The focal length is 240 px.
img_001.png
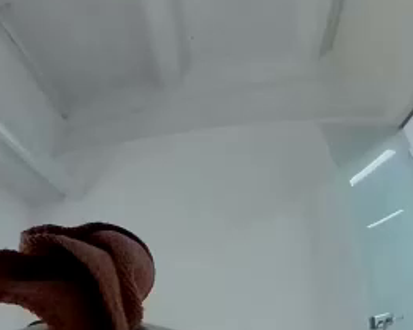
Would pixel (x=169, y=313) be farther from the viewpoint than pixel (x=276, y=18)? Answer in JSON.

{"value": false}

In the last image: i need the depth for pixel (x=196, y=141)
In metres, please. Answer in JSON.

{"value_m": 2.03}

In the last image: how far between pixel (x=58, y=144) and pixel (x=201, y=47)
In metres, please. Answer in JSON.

{"value_m": 1.71}

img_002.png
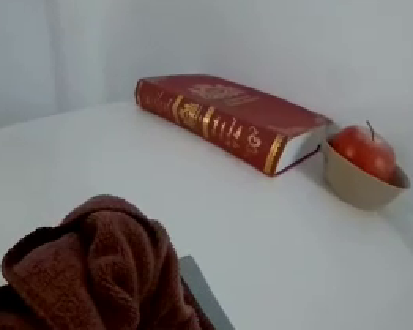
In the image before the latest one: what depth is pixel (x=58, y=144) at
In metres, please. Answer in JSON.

{"value_m": 2.08}

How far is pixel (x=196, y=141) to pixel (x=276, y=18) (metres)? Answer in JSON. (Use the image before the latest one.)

{"value_m": 1.43}

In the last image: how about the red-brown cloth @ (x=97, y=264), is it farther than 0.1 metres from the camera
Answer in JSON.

{"value": false}

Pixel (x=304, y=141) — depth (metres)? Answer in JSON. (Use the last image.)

{"value_m": 0.34}

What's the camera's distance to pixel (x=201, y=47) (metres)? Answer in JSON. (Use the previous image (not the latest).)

{"value_m": 2.41}

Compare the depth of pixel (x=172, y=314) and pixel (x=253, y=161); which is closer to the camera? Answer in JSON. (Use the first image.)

{"value": "pixel (x=172, y=314)"}

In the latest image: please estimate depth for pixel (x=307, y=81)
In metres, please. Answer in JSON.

{"value_m": 0.41}

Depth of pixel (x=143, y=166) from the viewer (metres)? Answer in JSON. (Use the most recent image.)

{"value_m": 0.26}

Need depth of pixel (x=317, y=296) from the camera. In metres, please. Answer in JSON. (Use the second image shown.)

{"value_m": 0.17}

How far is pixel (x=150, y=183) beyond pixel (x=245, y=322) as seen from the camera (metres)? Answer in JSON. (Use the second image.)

{"value_m": 0.10}

